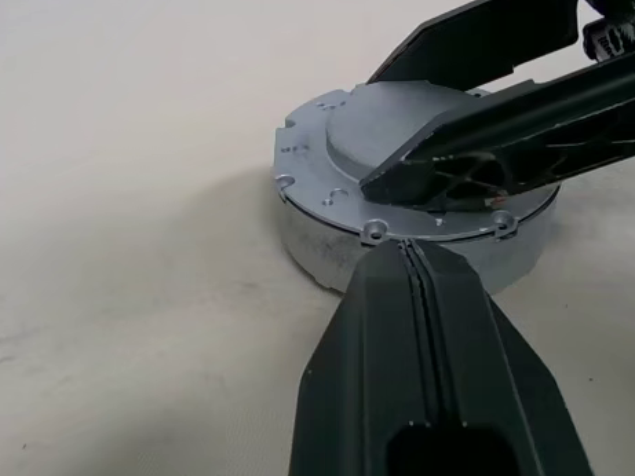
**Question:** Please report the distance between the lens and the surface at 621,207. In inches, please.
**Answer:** Its depth is about 8.0 inches.

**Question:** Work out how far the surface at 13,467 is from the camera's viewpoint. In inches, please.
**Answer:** About 5.2 inches.

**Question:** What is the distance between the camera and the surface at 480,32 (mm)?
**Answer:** Close to 175 millimeters.

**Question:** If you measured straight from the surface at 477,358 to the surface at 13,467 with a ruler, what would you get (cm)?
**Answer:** Just about 11.8 centimeters.

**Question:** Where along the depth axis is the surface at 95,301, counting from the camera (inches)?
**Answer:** 6.8 inches.

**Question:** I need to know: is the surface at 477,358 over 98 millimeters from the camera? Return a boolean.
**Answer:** false

